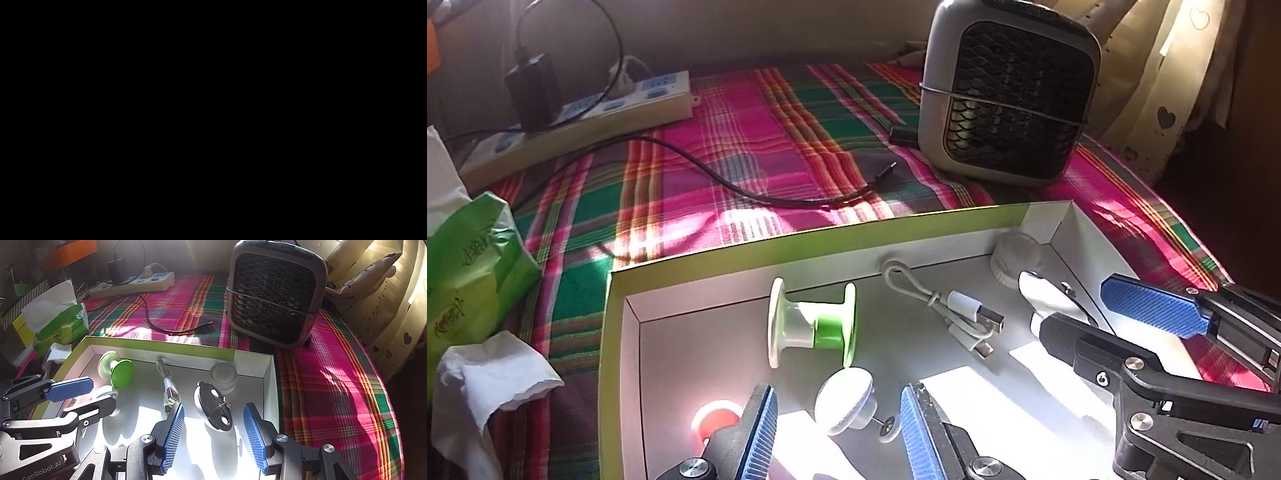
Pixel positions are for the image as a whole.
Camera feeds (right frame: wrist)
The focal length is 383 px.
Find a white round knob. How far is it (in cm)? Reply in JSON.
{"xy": [843, 406], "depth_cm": 12.3}
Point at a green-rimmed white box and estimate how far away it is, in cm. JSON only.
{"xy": [616, 371], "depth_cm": 12.0}
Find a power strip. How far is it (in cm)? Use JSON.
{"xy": [590, 124], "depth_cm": 25.5}
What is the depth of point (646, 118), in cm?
27.5
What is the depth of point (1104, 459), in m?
0.129
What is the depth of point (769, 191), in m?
0.227
